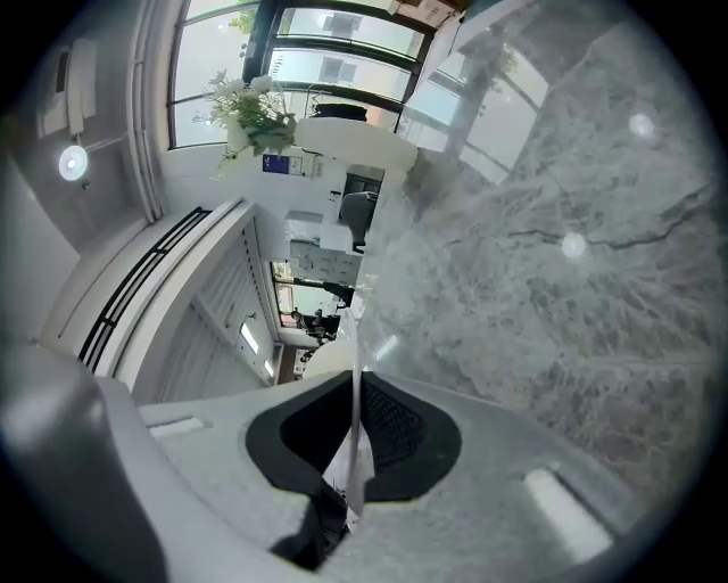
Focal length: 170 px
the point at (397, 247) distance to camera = 1.0 ft
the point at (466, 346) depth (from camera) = 0.4 ft
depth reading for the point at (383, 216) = 1.4 ft
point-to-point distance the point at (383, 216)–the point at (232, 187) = 11.7 ft
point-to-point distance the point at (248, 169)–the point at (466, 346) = 11.9 ft
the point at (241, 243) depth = 10.2 ft
